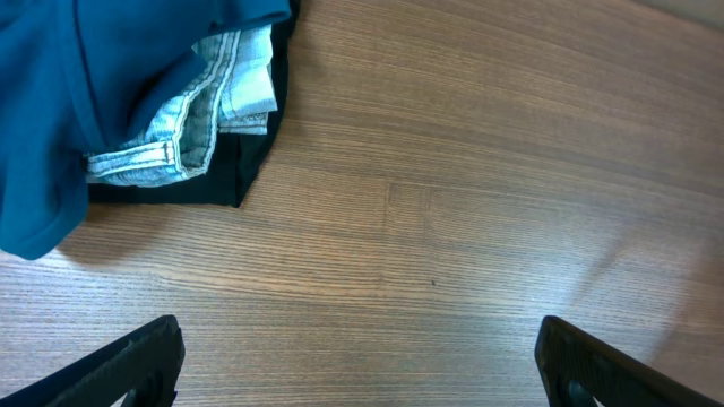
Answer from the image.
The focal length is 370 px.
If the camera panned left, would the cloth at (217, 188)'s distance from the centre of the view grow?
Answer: no
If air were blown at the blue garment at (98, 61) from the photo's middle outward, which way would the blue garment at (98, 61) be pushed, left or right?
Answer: left
